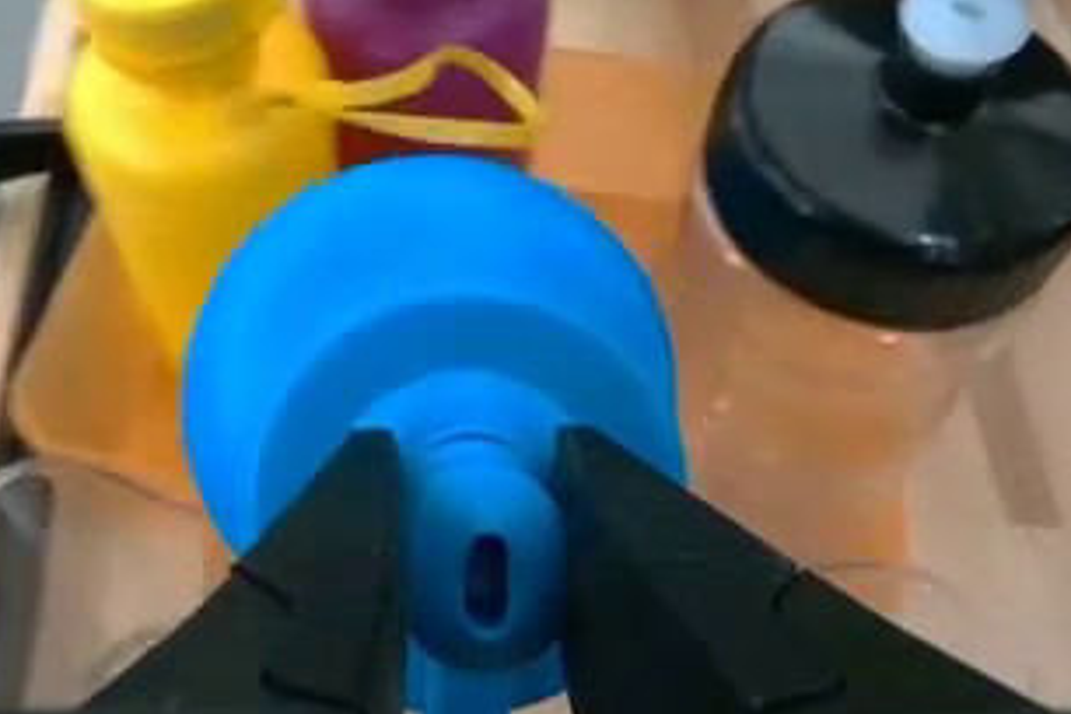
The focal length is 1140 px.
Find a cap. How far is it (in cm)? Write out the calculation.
Position in the image: (904, 197)
Edges: (786, 8), (1018, 302)
Span in pixels = √((1018 - 786)² + (302 - 8)²) = 375 px
Physical span ≈ 6.6 cm
Distance = focal length · physical span / span in pixels = 1140 · 6.6 / 375 = 20.1 cm
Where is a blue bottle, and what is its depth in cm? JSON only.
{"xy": [428, 313], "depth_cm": 10.9}
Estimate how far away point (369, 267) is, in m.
0.118
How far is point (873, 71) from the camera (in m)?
0.196
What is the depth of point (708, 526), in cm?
8.3
